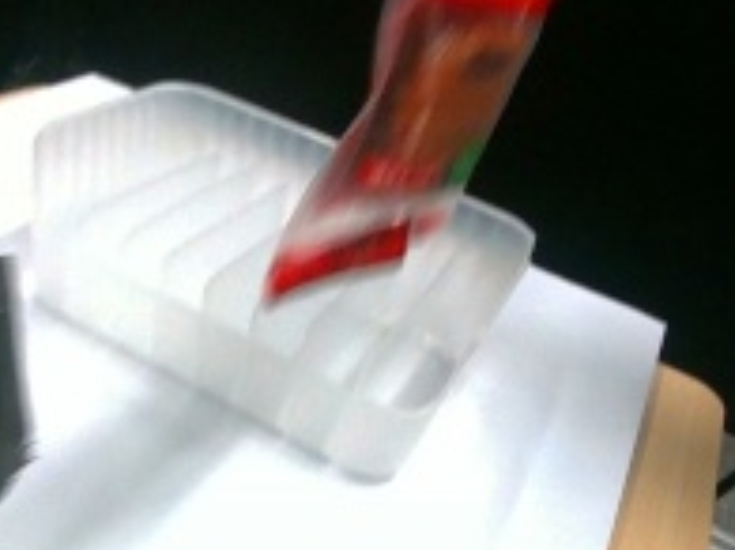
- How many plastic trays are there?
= Just one
- distance pixel column 604, row 5 and pixel column 491, row 359
Give it in cm. Roughly is fine.
= 67
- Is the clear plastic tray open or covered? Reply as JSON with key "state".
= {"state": "open"}
- Could you figure out which of pixel column 491, row 359 and pixel column 604, row 5 is farther away?
= pixel column 604, row 5
- From the camera's point of view, which is nearer: the packet at column 424, row 103 or pixel column 163, row 9?
= packet at column 424, row 103
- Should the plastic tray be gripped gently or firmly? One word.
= Gently
- Let me check the distance from the packet at column 424, row 103 to pixel column 163, row 9. Give it in cm. Roughly is fine.
= 117
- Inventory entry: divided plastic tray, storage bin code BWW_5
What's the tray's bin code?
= Bin code BWW_5
